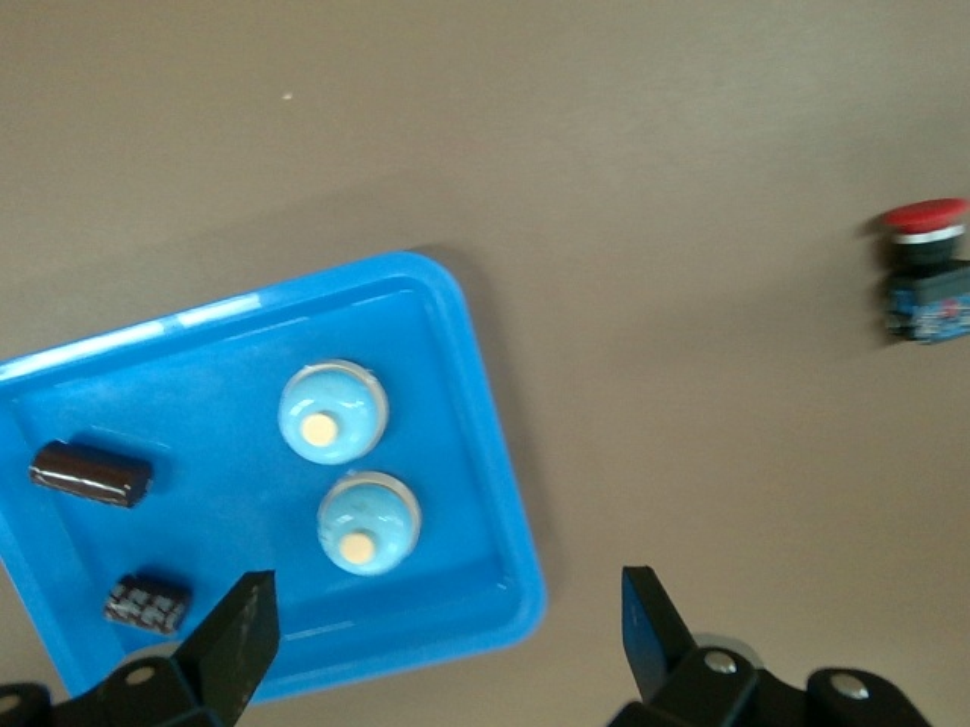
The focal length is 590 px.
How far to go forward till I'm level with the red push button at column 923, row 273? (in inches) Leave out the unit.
7.0
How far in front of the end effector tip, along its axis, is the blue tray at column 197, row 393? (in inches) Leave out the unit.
8.6
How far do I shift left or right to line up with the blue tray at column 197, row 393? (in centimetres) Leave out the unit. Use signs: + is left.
+17.5
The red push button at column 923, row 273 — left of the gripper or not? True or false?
False
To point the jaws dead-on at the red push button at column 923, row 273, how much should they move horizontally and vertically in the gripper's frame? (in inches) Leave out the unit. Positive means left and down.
(-10.3, -3.6)
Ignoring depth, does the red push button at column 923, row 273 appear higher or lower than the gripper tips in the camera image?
Higher
